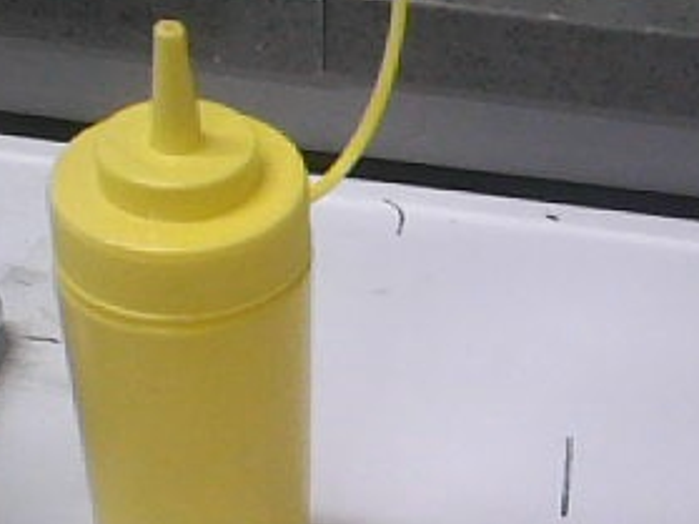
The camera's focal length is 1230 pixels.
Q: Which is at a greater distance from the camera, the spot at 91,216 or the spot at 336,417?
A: The spot at 336,417.
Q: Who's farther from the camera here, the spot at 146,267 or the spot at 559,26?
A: The spot at 559,26.
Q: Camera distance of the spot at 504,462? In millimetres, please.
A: Approximately 443 millimetres.
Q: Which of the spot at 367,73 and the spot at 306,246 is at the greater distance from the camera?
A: The spot at 367,73.
